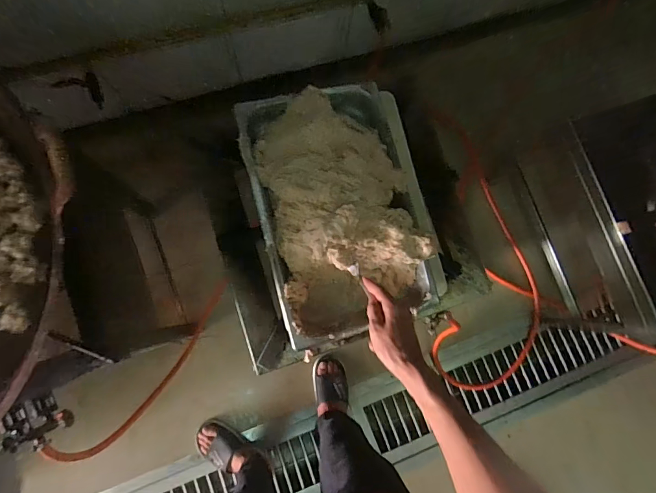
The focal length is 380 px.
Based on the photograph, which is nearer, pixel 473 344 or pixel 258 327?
pixel 258 327

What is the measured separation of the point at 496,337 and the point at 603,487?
0.600 meters

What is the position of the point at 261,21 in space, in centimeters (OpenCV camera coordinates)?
(-21.9, -74.1, 126.6)

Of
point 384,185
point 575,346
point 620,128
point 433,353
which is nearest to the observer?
point 384,185

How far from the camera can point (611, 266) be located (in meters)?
1.173

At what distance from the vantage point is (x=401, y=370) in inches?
20.91

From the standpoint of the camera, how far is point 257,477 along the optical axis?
1.314 meters

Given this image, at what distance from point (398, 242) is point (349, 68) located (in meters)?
0.789

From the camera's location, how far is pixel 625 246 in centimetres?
107.6

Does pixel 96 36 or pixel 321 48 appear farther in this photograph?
pixel 321 48

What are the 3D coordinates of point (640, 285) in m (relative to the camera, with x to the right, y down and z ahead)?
(0.865, 0.107, 1.064)

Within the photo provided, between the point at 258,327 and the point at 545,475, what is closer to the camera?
the point at 258,327

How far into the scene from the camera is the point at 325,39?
1.292 m

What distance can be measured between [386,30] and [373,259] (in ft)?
2.580

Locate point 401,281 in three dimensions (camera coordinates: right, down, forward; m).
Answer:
(0.171, 0.080, 0.890)

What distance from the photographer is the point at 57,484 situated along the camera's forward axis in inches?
51.37

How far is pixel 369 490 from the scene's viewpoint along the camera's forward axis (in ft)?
1.989

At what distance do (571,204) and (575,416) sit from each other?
80.0cm

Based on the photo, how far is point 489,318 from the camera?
1.522m

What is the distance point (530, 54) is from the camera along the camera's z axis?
1.065 m

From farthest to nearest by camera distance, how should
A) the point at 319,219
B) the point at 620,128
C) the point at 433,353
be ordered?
1. the point at 433,353
2. the point at 620,128
3. the point at 319,219

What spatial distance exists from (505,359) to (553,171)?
0.741 metres

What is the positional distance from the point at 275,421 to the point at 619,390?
1.237m
